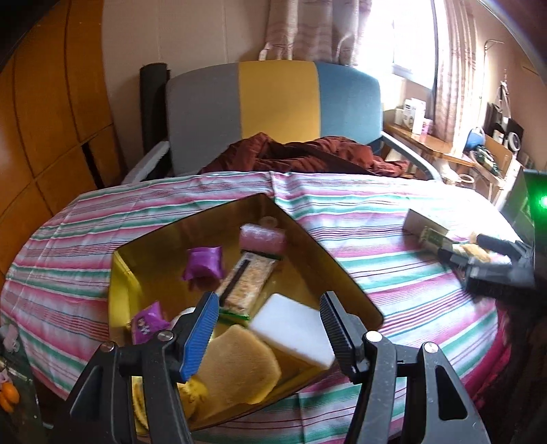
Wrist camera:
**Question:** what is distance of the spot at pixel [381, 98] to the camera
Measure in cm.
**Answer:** 82 centimetres

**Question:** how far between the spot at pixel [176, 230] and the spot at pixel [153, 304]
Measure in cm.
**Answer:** 13 centimetres

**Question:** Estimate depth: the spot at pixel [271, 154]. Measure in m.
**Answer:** 0.63 metres

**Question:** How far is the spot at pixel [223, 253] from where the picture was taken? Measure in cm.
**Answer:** 32 centimetres

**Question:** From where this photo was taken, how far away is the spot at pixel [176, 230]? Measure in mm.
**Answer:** 310 millimetres

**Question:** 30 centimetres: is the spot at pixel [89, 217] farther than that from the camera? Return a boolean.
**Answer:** True

